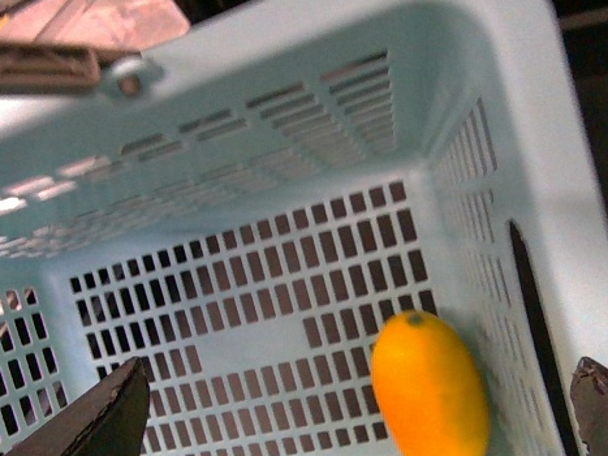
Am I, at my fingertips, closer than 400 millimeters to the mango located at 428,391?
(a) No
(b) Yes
b
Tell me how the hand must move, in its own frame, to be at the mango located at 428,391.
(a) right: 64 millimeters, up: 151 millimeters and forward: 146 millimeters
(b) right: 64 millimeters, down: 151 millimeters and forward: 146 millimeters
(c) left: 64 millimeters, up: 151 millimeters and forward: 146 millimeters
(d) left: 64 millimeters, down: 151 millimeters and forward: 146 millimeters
b
